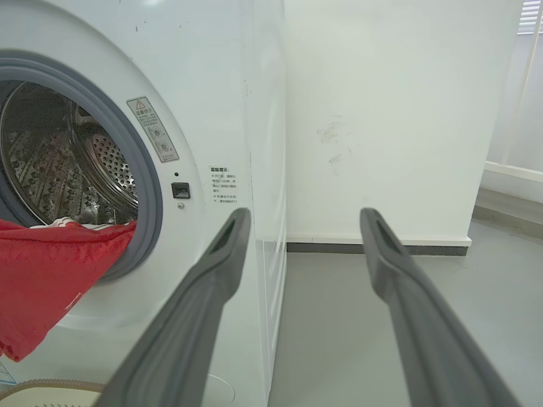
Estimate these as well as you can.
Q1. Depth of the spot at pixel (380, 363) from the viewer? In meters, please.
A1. 0.648 meters

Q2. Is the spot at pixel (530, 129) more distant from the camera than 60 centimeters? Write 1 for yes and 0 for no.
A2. 1

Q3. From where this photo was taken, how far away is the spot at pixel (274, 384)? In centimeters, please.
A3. 62.6 centimeters

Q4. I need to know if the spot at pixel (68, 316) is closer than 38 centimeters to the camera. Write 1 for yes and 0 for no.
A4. 0

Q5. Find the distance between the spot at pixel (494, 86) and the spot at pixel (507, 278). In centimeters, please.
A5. 64.3 centimeters

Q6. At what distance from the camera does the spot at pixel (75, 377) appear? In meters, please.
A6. 0.575 meters

